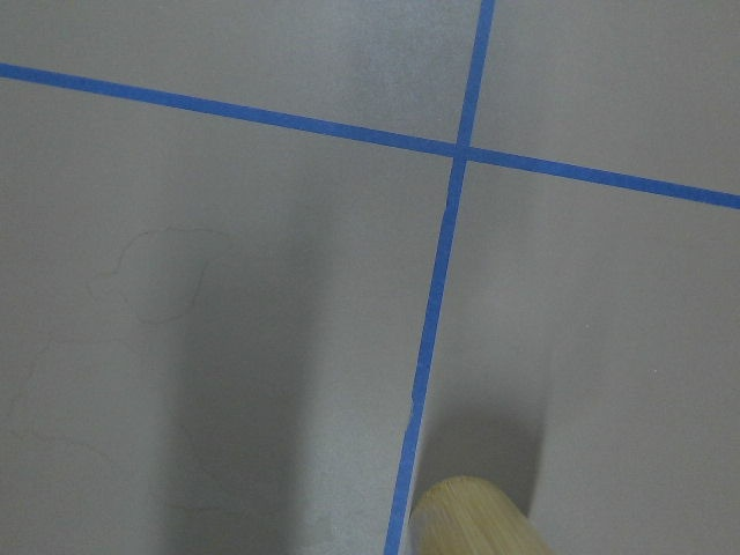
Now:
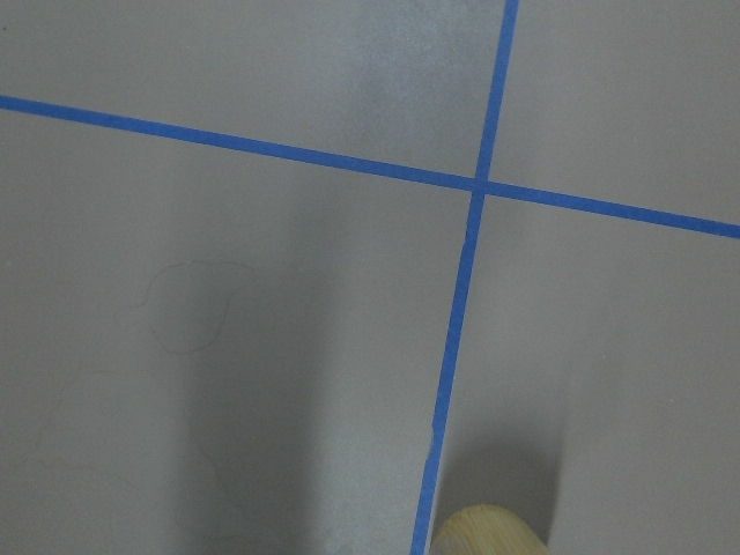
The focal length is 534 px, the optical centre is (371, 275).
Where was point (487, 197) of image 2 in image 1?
[469, 163]
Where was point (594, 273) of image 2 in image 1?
[578, 241]
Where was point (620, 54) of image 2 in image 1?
[606, 16]
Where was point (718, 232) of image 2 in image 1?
[705, 200]
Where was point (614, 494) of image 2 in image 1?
[596, 465]
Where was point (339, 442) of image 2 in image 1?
[317, 413]
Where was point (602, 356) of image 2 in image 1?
[586, 326]
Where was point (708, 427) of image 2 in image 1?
[692, 397]
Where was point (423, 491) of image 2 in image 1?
[403, 463]
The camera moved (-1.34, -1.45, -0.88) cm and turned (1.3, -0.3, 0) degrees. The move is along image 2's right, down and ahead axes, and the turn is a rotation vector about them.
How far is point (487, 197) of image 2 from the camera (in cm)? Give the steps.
Match in image 1: (469, 163)
Lens distortion: small
Corrected for the turn = (469, 163) rotated by (-1.3, 0.3, 0) degrees = (471, 175)
Disparity in y = 175 − 197 = -22 px
Pixels from centre = 175 − 275 = -100 px
Depth = (focal length × move down − pixels from centre × move ahead) ÷ disparity = (534 × (-1.45) − (-100) × (-0.88)) ÷ (-22) = (-774.3 − 88) ÷ (-22) = -862.3 ÷ (-22) = 39.2 cm
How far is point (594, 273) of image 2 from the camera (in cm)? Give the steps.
Match in image 1: (578, 241)
Lens distortion: small
Corrected for the turn = (578, 241) rotated by (-1.3, 0.3, 0) degrees = (581, 253)
Disparity in y = 253 − 273 = -20 px
Pixels from centre = 253 − 275 = -22 px
Depth = (focal length × move down − pixels from centre × move ahead) ÷ disparity = (534 × (-1.45) − (-22) × (-0.88)) ÷ (-20) = (-774.3 − 19.36) ÷ (-20) = -793.66 ÷ (-20) = 39.7 cm
